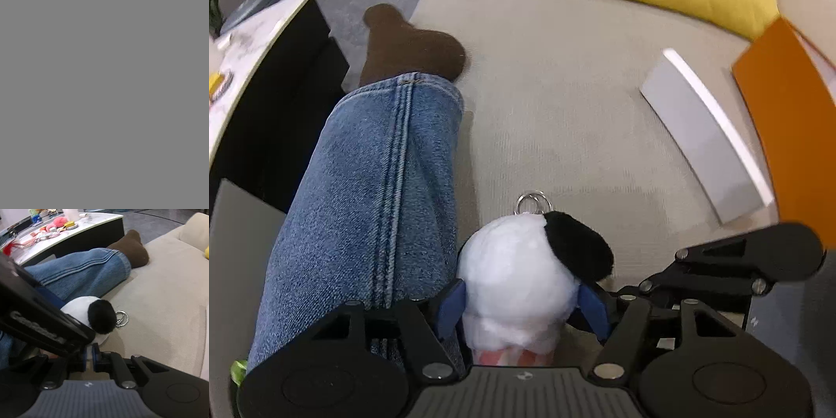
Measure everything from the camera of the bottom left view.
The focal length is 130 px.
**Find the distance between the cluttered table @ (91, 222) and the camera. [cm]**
58.6cm.

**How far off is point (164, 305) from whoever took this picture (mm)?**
216mm.

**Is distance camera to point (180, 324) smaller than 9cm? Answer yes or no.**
No.

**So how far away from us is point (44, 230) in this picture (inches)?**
23.9in.

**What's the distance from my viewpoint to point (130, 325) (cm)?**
20.5cm.

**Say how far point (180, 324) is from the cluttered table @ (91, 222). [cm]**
65.5cm.

